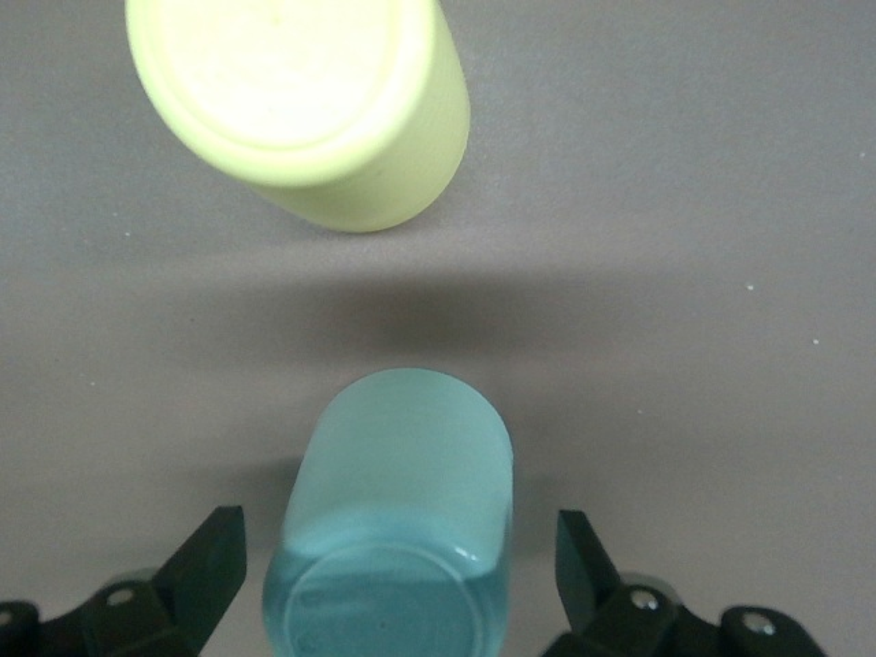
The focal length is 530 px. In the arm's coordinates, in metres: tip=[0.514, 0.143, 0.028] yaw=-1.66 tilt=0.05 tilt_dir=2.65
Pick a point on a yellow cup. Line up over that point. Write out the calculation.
Yellow cup: pixel (330, 103)
Where the gripper would land: (406, 523)
Gap right in the image ≈ -0.008 m
Gap up in the image ≈ 0.111 m
Image right, in the arm's axes = (cos(yaw), sin(yaw)) = (cos(-1.66), sin(-1.66)) = (-0.089, -0.996)
Image up, in the arm's axes = (-sin(yaw), cos(yaw)) = (0.996, -0.089)
Move = gap right · image right + gap up · image up = -0.008 · (-0.089, -0.996) + 0.111 · (0.996, -0.089) = (0.111, -0.002) m
Goal = tip + move = (0.514, 0.143) + (0.111, -0.002) = (0.625, 0.141) m
Distance to move = √(0.111² + (-0.002)²) = 0.111 m
Lined up already (within 0.02 m)? 0.111 ≥ 0.02, so no
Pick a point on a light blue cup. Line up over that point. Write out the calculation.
Light blue cup: pixel (390, 561)
Where the gripper would land: (406, 523)
Gap right in the image ≈ 0.001 m
Gap up in the image ≈ 0.018 m, after correcting for the viewing angle (in raw pixels, the point is below the landing spot)
Image right, in the arm's axes = (cos(yaw), sin(yaw)) = (cos(-1.66), sin(-1.66)) = (-0.089, -0.996)
Image up, in the arm's axes = (-sin(yaw), cos(yaw)) = (0.996, -0.089)
Move = gap right · image right + gap up · image up = 0.001 · (-0.089, -0.996) + 0.018 · (0.996, -0.089) = (0.018, -0.003) m
Goal = tip + move = (0.514, 0.143) + (0.018, -0.003) = (0.532, 0.140) m
Distance to move = √(0.018² + (-0.003)²) = 0.018 m
Lined up already (within 0.02 m)? 0.018 < 0.02, so yes
